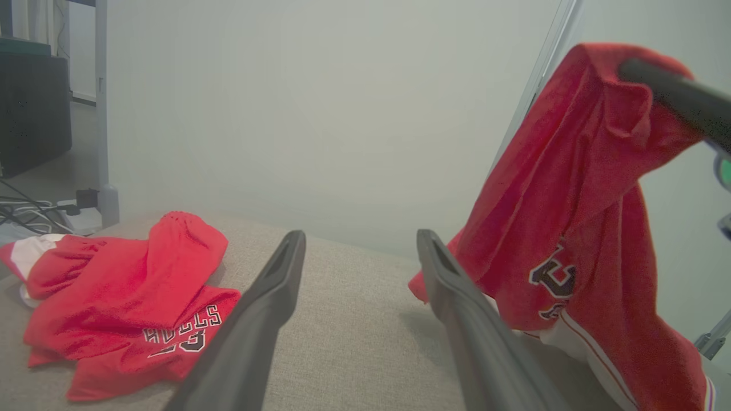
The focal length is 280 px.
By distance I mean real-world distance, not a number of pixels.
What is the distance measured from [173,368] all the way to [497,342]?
8.86 inches

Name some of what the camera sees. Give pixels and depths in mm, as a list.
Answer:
- garment [570, 170]: 187 mm

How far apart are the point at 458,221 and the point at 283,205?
471 mm

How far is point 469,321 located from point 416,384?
0.759 feet

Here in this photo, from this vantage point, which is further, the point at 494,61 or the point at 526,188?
the point at 494,61

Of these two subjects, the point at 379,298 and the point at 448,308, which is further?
the point at 379,298

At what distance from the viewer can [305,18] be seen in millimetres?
602

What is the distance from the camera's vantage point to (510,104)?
67.1 cm

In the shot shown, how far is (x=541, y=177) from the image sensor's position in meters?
0.199

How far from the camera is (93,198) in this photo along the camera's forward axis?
979 mm

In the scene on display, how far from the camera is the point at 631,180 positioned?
6.39 inches

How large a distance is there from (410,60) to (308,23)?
23.8 cm

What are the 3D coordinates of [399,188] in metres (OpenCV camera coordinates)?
(0.097, -0.022, 0.738)

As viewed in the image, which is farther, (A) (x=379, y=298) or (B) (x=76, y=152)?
(B) (x=76, y=152)

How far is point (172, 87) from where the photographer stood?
0.642 meters

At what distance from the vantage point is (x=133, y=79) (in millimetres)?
634

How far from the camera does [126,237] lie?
1.204ft

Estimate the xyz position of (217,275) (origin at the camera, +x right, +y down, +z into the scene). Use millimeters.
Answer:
(-163, 90, 320)
